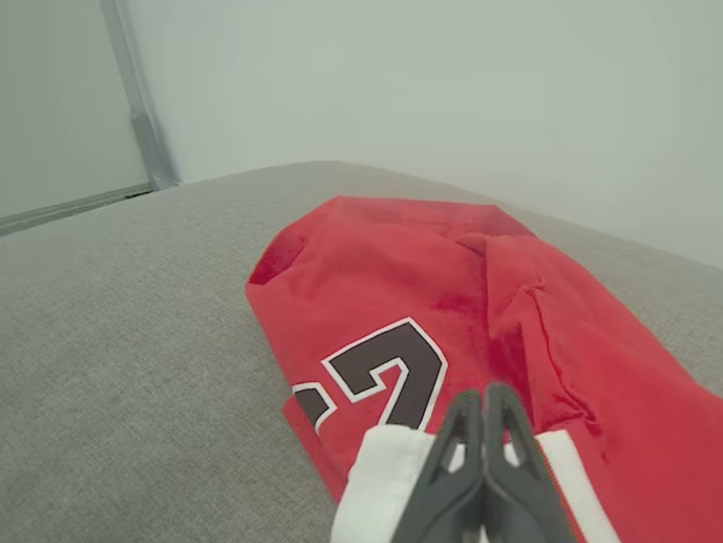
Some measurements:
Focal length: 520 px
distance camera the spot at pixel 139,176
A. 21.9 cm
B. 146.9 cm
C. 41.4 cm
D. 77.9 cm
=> B
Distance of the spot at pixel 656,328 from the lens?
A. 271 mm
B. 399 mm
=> A
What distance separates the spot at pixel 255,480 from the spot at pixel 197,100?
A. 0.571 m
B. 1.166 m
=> B
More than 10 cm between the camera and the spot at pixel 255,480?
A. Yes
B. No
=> A
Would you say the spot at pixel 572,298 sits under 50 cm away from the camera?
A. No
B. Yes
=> B
